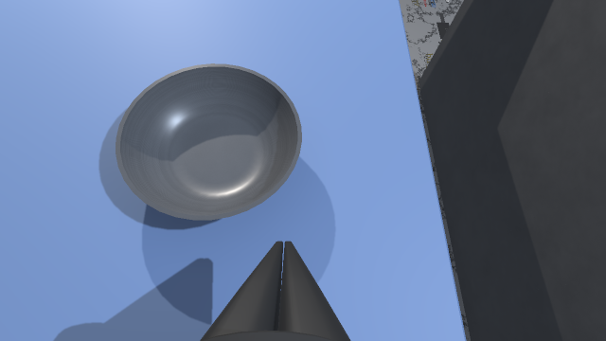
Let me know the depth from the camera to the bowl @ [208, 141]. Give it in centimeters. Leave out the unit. 26.6
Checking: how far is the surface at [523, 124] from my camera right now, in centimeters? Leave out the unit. 65.4
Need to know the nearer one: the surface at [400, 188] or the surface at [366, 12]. surface at [400, 188]
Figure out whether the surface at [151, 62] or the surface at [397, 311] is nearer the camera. surface at [397, 311]
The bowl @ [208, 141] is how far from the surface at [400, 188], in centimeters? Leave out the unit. 15.2
